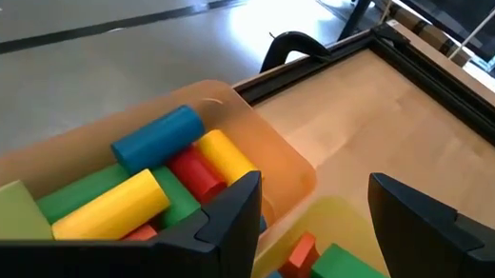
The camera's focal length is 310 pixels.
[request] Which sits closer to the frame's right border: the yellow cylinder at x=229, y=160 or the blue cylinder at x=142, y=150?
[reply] the yellow cylinder
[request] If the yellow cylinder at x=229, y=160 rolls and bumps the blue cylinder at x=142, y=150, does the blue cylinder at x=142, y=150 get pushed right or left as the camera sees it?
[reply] left
